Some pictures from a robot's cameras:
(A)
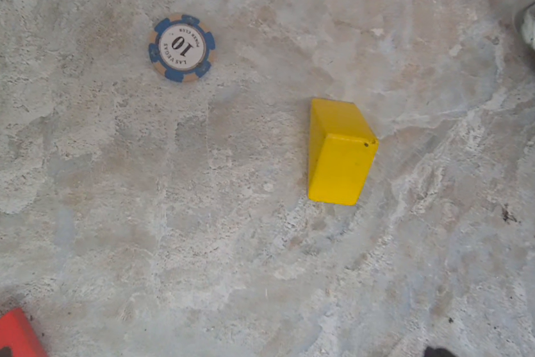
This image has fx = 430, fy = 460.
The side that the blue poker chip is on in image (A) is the left.
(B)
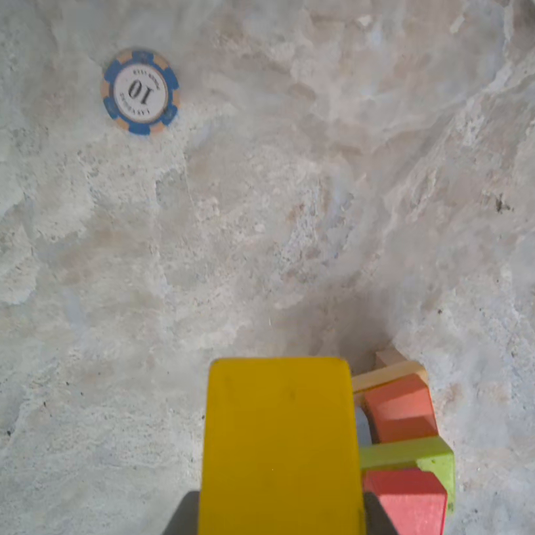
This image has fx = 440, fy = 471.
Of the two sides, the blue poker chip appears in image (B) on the left.
